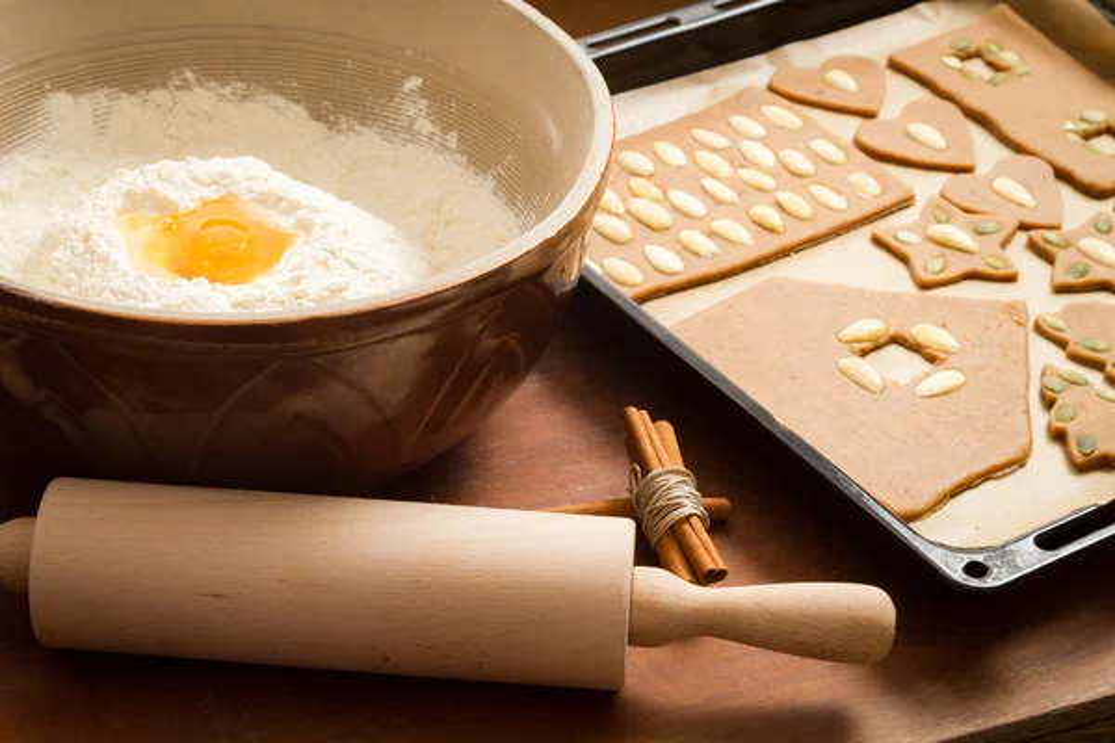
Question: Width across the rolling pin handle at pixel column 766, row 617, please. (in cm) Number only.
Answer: 2.5

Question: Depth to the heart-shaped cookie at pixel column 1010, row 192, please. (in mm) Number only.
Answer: 1271

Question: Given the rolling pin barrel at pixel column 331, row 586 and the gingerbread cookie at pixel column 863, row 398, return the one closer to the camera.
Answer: rolling pin barrel

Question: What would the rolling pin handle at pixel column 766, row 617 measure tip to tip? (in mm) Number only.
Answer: 105

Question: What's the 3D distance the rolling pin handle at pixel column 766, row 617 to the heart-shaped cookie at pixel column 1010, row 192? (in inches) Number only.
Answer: 16.8

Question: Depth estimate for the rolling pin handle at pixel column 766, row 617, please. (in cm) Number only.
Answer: 93.0

